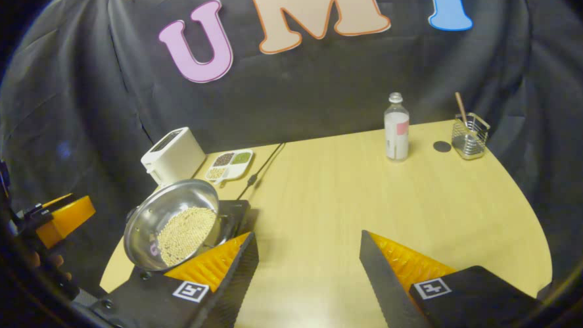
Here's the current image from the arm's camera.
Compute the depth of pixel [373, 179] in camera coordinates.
48.7 cm

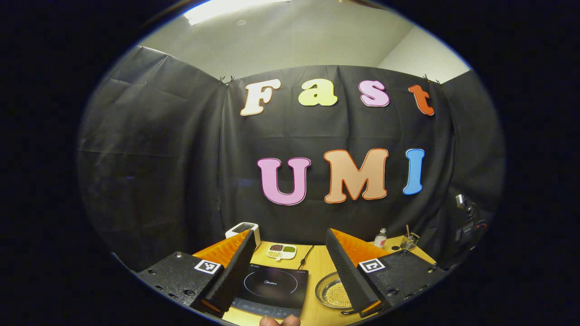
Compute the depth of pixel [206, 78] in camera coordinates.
73.7 cm

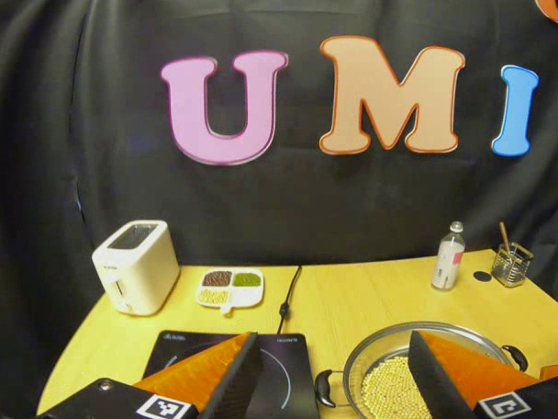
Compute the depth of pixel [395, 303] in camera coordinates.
56.5 cm

